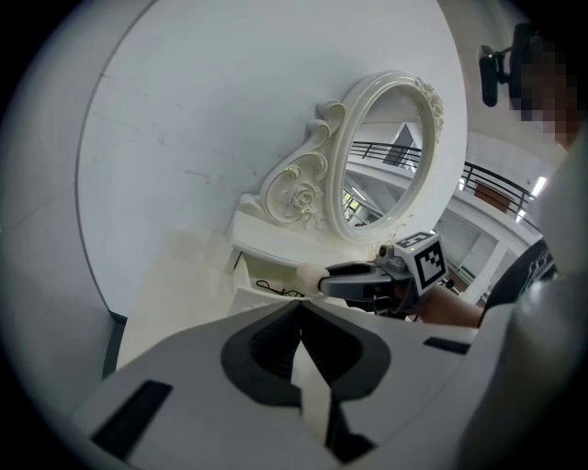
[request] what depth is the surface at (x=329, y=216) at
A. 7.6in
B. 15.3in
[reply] B
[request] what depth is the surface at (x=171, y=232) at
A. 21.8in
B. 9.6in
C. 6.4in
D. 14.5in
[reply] B
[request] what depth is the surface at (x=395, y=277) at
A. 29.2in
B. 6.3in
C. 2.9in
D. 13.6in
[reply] B
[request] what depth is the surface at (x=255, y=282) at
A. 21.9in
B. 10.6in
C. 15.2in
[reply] B
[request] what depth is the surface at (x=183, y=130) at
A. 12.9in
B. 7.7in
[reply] B
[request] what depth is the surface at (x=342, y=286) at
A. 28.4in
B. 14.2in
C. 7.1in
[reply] C
